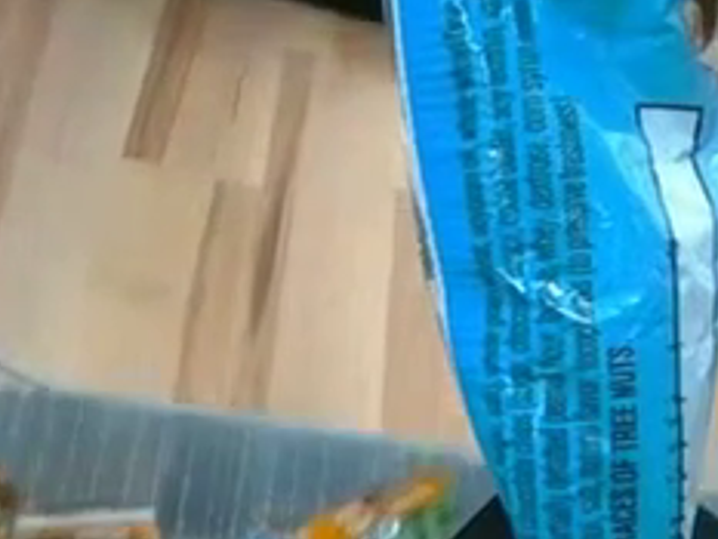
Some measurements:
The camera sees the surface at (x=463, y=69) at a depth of 0.077 m.
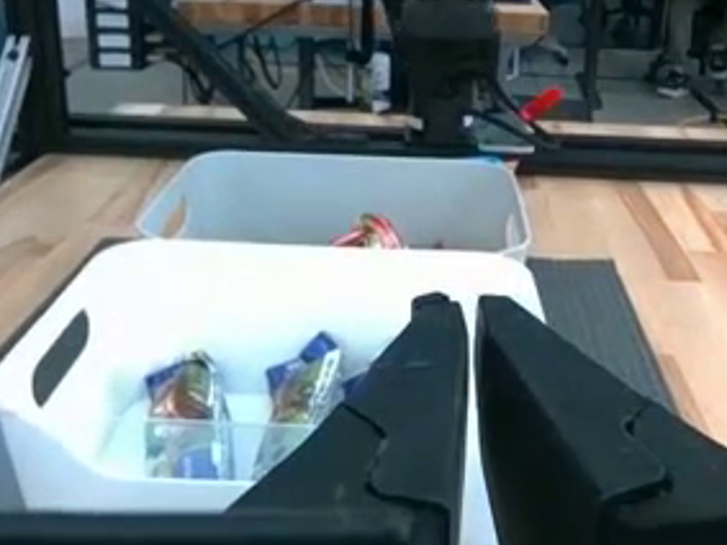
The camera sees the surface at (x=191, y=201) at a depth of 0.500 m.
